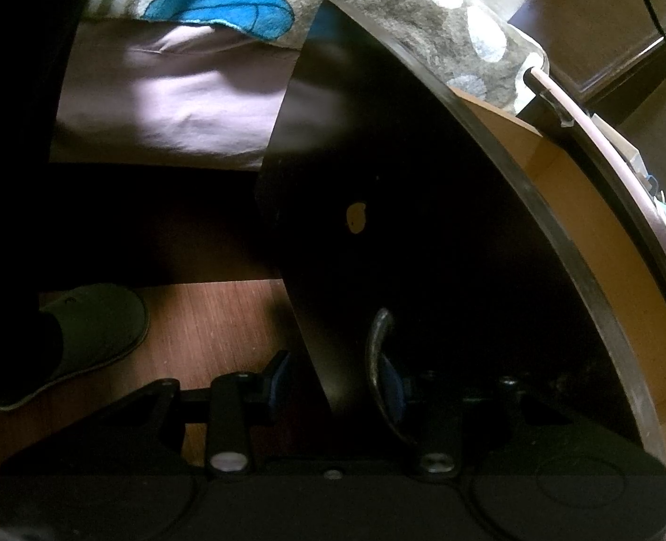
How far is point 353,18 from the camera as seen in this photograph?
15.8cm

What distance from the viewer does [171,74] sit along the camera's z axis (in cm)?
23.2

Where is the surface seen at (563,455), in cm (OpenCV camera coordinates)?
(4.3, 3.4, 4.8)

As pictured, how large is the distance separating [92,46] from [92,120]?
6.5 cm

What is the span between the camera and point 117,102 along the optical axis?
22.3 cm

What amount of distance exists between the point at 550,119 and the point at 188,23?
0.354 meters

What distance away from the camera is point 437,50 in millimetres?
321

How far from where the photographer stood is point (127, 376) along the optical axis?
0.382 m

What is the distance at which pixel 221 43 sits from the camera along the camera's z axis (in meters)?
0.226

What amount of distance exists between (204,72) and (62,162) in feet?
0.517

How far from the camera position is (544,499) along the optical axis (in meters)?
0.040

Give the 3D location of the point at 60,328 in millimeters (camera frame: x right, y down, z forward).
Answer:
(-297, 59, 292)

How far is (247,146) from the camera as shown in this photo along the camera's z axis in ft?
1.009

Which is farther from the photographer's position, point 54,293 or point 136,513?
point 54,293

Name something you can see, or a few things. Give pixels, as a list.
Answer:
- curved metal handle (376, 351)

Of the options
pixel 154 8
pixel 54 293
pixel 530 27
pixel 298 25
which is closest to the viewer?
pixel 154 8

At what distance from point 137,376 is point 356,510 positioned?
44.1 centimetres

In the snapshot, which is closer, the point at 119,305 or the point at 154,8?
the point at 154,8
